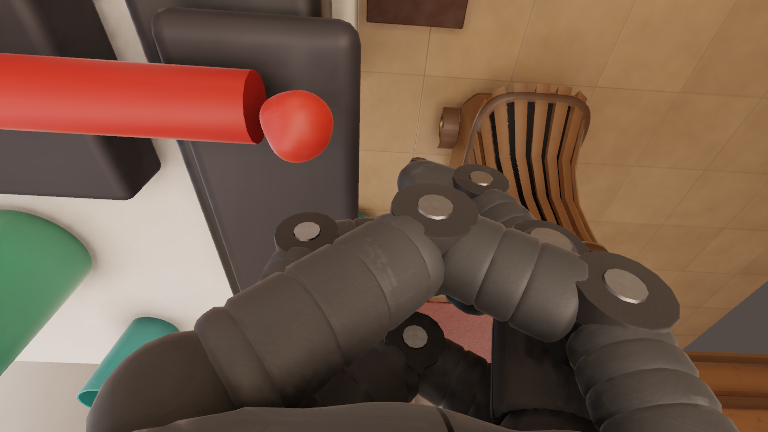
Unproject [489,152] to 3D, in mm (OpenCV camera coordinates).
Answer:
(300, -181, 956)

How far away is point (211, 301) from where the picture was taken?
396mm

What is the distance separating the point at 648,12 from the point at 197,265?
1377 millimetres

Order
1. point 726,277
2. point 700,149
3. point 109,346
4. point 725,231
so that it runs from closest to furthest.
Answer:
point 109,346 → point 700,149 → point 725,231 → point 726,277

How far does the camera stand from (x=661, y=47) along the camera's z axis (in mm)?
1084

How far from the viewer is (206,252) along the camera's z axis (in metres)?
0.343

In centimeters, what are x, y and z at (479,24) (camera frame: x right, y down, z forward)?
(29.7, -59.6, 104.6)

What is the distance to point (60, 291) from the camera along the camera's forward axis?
308mm

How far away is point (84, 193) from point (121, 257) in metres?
0.144

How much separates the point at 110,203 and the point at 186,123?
243 mm

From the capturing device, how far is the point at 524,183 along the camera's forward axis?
0.910 metres

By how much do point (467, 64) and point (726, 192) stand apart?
1.303 metres

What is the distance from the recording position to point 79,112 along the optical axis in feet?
0.421

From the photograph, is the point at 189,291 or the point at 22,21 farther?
the point at 189,291

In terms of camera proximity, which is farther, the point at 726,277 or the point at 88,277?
the point at 726,277

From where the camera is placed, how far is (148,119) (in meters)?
0.130

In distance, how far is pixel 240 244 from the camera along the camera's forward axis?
0.729 feet

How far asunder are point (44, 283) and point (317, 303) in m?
0.379

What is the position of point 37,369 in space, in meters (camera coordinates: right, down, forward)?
(-1.805, 0.800, 1.751)

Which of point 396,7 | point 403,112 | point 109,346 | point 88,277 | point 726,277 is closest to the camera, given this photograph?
point 88,277

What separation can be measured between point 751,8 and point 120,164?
1.618 metres

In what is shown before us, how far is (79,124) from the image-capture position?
13.3 cm

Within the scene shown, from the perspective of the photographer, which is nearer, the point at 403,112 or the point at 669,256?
the point at 403,112
